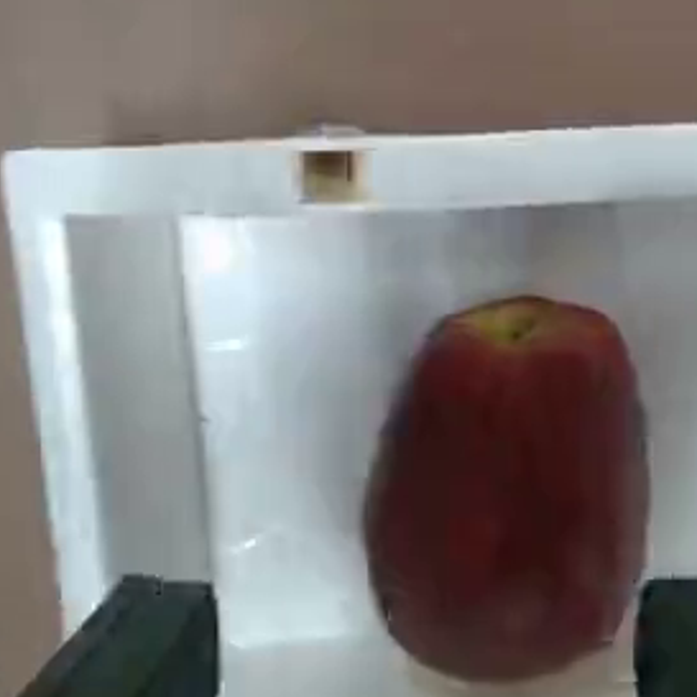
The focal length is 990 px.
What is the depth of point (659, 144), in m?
0.155
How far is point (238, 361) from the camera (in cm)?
26.0
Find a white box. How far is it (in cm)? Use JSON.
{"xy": [80, 399], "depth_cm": 19.5}
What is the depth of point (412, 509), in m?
0.212
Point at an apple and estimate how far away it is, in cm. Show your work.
Location: (509, 494)
Endpoints: (368, 490), (649, 490)
Apparent size = 649 - 368 = 281 px
Physical size: about 6.4 cm
Depth = focal length * physical size / apparent size = 990 * 6.4 / 281 = 22.5 cm
